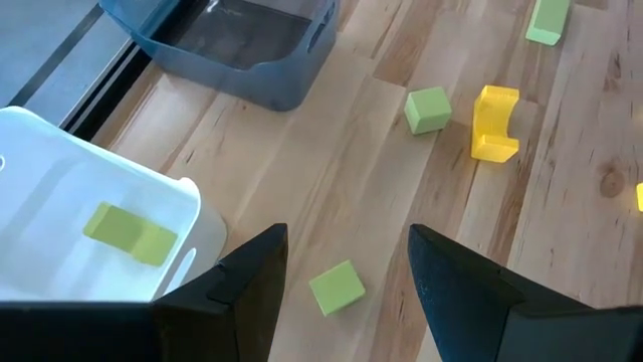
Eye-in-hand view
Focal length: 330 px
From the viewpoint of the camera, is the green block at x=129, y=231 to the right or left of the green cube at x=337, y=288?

Left.

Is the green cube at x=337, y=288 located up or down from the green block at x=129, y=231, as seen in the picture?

Down.

